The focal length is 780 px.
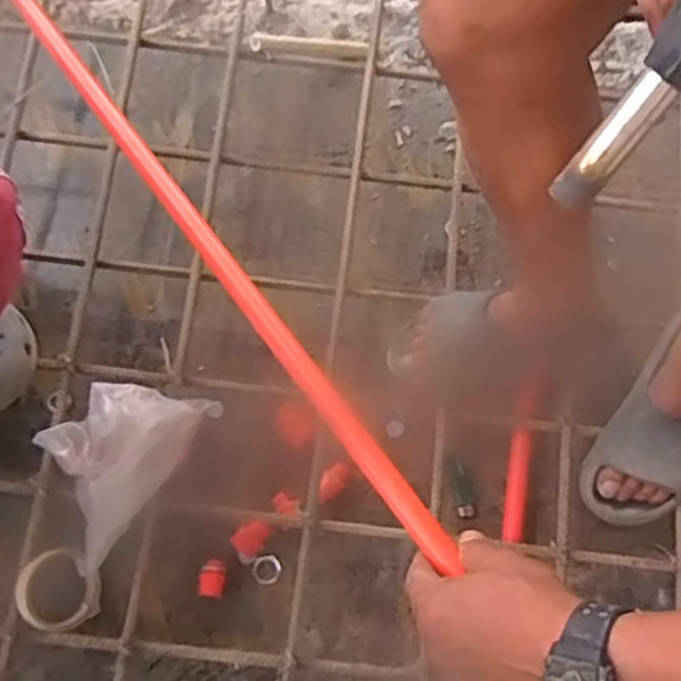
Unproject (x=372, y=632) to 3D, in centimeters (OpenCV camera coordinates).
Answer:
(3.7, 34.0, 88.4)

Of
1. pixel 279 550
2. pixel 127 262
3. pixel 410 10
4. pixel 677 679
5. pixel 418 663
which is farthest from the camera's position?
pixel 410 10

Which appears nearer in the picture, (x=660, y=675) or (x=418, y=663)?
(x=660, y=675)

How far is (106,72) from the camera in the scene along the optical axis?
46.04 inches

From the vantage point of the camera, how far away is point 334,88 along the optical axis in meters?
1.168

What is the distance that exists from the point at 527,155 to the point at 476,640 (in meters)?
0.381

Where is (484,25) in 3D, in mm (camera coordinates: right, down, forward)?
(89, -191, 493)

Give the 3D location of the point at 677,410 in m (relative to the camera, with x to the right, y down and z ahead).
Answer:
(0.374, 0.077, 0.841)

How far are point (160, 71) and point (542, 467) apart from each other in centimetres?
76.8

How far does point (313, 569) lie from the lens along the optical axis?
35.46 inches

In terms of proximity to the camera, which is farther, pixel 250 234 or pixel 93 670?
pixel 250 234

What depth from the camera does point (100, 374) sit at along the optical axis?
961mm

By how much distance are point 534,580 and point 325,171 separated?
0.790 meters

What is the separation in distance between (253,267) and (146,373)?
197 millimetres

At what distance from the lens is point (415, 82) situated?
3.817 feet

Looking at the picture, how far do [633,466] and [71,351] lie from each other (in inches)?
26.48

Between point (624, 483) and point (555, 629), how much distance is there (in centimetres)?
56.4

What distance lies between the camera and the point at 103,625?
880 mm

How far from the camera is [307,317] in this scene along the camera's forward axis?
103.2 centimetres

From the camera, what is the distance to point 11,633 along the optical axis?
0.853 m

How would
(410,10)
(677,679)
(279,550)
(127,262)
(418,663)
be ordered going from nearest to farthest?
(677,679) < (418,663) < (279,550) < (127,262) < (410,10)

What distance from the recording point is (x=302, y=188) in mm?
1124

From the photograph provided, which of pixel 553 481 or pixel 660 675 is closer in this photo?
pixel 660 675
